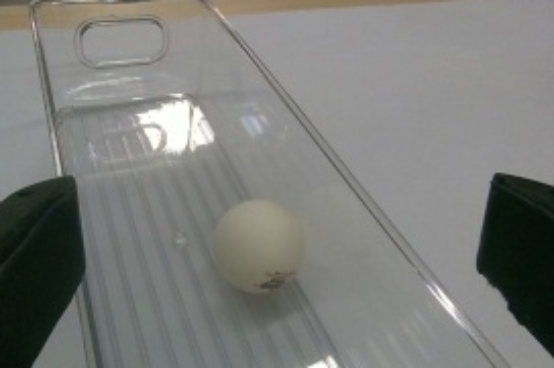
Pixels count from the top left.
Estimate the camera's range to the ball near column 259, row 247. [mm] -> 181 mm
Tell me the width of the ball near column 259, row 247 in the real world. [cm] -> 3.9 cm
